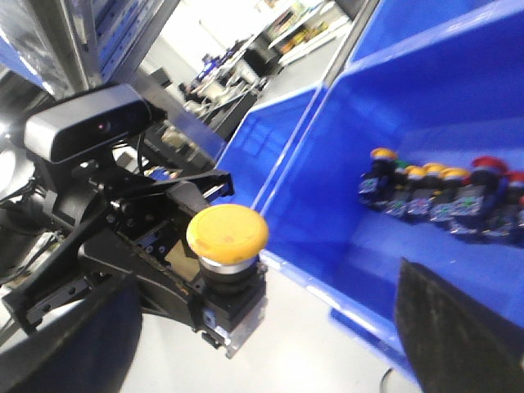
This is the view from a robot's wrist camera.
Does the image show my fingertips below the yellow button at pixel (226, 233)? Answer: Yes.
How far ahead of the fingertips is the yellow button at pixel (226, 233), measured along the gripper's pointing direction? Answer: Looking down the gripper's axis, the fingertips are behind the yellow button at pixel (226, 233) by 6.8 cm.
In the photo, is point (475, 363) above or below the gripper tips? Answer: Point (475, 363) appears below the gripper tips in the photo.
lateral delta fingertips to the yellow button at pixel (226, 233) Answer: The TCP must translate sideways to align with the yellow button at pixel (226, 233), by 1.9 cm to the left.
